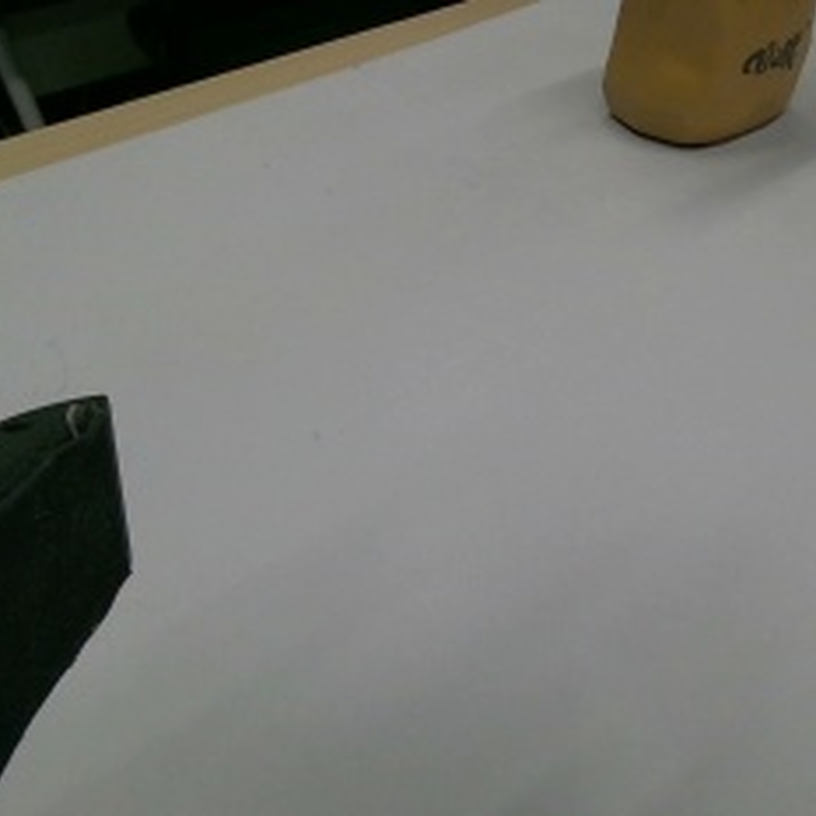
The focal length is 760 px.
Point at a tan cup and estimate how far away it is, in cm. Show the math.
Pixel: (709, 68)
Edge pixels: (607, 73), (800, 73)
Span in pixels = 800 − 607 = 193 px
Actual span ≈ 7.8 cm
Distance from the camera = focal length × actual span / span in pixels = 760 × 7.8 / 193 = 30.7 cm
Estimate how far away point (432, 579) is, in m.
0.177
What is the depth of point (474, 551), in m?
0.183
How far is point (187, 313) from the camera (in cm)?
25.7
